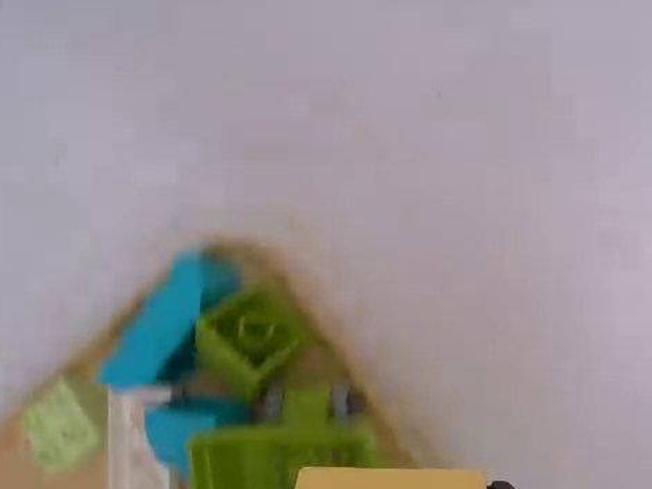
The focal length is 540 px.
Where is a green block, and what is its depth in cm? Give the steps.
Pixel: (65, 420)
Opposite edges: (42, 398), (93, 449)
Apparent size = sqrt((93 - 42)^2 + (449 - 398)^2) = 72 px
Physical size ≈ 3.4 cm
Depth = focal length * physical size / apparent size = 540 * 3.4 / 72 = 25.5 cm
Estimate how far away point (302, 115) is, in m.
0.23
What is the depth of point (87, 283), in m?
0.26
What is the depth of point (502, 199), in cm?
20.6
